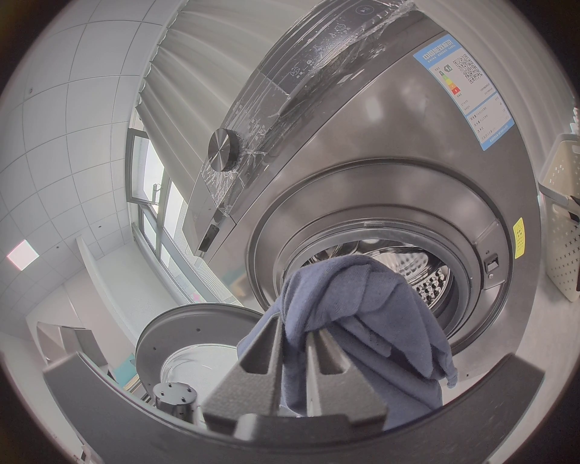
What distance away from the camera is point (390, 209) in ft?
0.501

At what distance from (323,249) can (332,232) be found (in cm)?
2.8

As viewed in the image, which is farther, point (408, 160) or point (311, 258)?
point (311, 258)

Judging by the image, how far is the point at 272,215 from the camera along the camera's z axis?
0.217 m

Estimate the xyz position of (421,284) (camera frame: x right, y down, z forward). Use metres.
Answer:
(0.378, 0.153, 0.358)

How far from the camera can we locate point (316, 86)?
4.56 inches

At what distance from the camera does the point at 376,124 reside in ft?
0.378

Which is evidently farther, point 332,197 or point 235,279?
point 235,279

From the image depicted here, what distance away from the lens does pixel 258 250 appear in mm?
267

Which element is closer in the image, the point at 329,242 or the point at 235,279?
the point at 329,242

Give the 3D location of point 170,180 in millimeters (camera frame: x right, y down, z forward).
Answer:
(-1508, -630, 1610)

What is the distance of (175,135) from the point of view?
0.919 meters

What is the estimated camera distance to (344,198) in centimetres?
16.9

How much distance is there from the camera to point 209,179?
234 millimetres

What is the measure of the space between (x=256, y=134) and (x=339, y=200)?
0.401 feet

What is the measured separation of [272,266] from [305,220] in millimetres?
116

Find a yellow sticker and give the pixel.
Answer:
(517, 236)

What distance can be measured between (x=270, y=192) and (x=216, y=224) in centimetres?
13.8
